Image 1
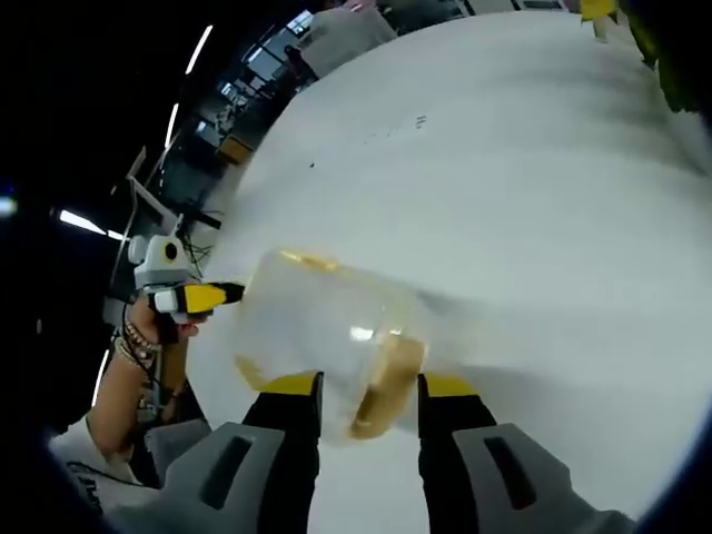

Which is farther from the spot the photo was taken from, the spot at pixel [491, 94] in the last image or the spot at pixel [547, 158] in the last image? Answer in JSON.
{"estimate": "spot at pixel [491, 94] in the last image"}
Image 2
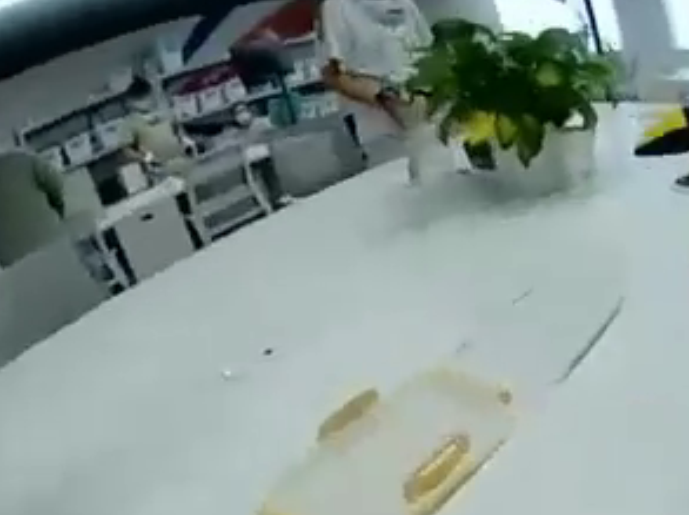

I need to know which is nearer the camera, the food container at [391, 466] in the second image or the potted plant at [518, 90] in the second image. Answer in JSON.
{"estimate": "food container"}
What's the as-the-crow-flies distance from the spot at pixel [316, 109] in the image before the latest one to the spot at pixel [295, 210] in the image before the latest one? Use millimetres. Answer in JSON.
{"estimate_mm": 392}
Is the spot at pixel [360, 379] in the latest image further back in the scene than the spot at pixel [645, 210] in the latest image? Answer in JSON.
{"estimate": false}
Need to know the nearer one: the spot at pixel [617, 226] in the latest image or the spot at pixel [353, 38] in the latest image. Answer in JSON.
{"estimate": "spot at pixel [617, 226] in the latest image"}
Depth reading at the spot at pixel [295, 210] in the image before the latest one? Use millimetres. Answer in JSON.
{"estimate_mm": 367}
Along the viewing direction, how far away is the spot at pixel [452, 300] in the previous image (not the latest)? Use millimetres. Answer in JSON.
{"estimate_mm": 174}
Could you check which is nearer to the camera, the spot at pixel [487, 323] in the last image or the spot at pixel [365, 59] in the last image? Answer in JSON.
{"estimate": "spot at pixel [487, 323] in the last image"}
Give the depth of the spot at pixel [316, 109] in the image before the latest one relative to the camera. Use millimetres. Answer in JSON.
{"estimate_mm": 536}
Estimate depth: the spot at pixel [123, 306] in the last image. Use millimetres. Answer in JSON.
{"estimate_mm": 934}
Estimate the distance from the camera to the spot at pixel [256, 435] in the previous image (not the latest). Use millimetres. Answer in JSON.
{"estimate_mm": 54}
